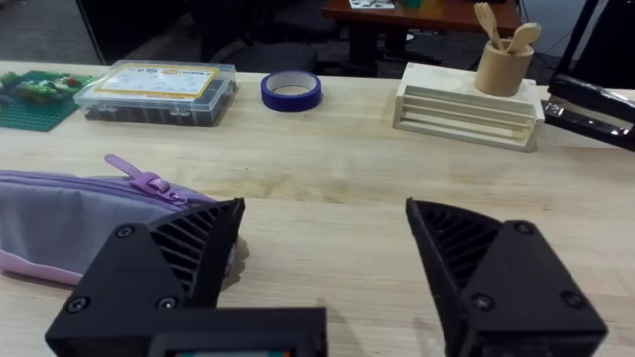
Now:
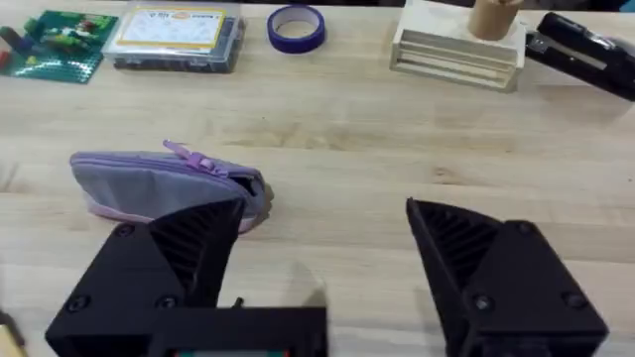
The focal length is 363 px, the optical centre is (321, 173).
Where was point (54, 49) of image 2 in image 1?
[23, 99]
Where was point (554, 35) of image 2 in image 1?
[567, 96]
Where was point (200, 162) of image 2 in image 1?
[151, 181]
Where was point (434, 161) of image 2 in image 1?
hidden
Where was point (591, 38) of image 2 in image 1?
[609, 96]
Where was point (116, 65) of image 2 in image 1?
[88, 116]
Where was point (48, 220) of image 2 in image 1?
out of view
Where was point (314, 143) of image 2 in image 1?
[305, 195]
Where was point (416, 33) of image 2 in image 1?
[420, 89]
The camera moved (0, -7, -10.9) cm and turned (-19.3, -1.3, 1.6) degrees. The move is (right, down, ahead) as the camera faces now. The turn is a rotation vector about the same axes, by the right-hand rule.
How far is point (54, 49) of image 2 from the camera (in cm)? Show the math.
Same point in image 1: (23, 99)
Lens distortion: small
With the camera's turn undone = (23, 99) rotated by (19.3, 1.3, -1.6) degrees = (-6, -31)
Disparity in y = -31 - 49 = -80 px
Pixels from centre = -31 - 173 = -204 px
Depth = (focal length * move down - pixels from centre * move ahead) / disparity = (363 * (-7) - (-204) * (-10.9)) / (-80) = (-2541 - 2223.6) / (-80) = -4764.6 / (-80) = 59.6 cm
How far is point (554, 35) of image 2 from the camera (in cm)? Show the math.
Same point in image 1: (567, 96)
Lens distortion: small
With the camera's turn undone = (567, 96) rotated by (19.3, 1.3, -1.6) degrees = (613, -59)
Disparity in y = -59 - 35 = -94 px
Pixels from centre = -59 - 173 = -232 px
Depth = (focal length * move down - pixels from centre * move ahead) / disparity = (363 * (-7) - (-232) * (-10.9)) / (-94) = (-2541 - 2528.8) / (-94) = -5069.8 / (-94) = 53.9 cm
